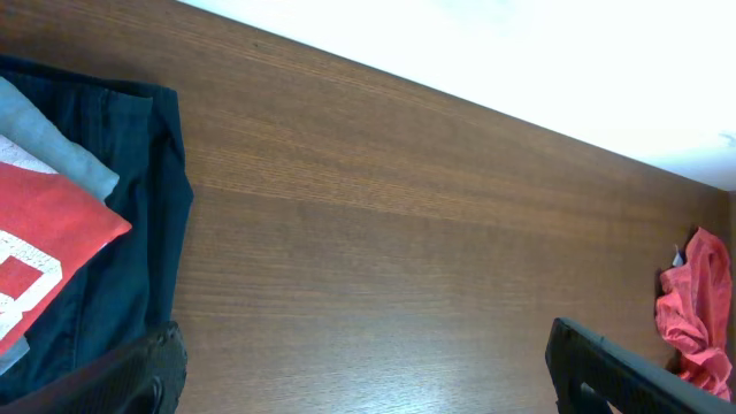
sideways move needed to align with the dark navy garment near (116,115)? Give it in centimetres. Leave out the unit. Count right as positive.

-15.9

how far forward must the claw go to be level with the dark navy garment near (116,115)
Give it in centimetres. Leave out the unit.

16.4

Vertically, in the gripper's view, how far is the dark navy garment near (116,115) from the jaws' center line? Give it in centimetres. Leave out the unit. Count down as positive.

-2.2

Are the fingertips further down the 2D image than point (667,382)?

no

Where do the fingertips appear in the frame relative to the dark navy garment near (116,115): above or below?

below

